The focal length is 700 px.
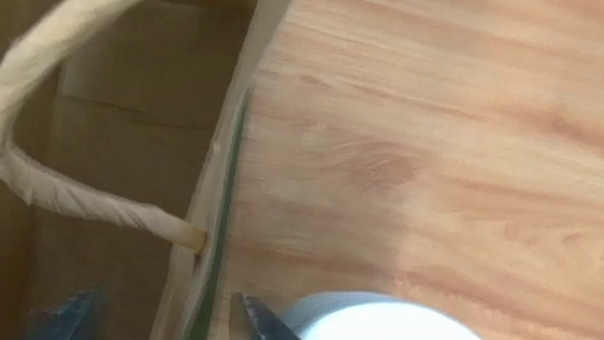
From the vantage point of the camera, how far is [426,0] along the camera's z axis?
0.43 meters

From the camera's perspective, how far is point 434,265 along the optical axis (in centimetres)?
41.3

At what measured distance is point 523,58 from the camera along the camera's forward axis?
0.43 meters

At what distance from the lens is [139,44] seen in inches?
15.85

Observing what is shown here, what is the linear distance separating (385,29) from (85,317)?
0.34 metres

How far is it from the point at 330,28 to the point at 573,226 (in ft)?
0.59

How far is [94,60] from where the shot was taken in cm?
39.7

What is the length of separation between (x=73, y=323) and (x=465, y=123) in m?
0.34

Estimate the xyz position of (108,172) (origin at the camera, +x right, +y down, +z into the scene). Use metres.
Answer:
(-0.113, 0.001, 0.391)

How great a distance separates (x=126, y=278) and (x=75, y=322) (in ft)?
0.91

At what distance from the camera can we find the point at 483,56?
43.2cm

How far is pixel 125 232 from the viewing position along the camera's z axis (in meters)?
0.39

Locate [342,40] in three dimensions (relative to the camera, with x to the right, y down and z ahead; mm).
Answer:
(21, -74, 421)

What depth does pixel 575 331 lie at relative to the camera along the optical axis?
0.42 m

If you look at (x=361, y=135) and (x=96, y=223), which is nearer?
(x=96, y=223)

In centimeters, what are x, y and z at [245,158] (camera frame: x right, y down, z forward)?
(-3.4, -0.6, 40.4)

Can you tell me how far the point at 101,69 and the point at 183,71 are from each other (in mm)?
48

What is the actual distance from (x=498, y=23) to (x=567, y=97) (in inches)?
2.30

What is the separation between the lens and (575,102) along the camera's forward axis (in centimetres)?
43.6
